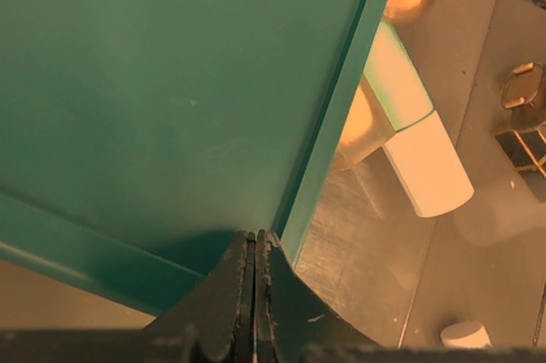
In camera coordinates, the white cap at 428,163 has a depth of 9.6 in.
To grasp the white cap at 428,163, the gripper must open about 1.2 in.
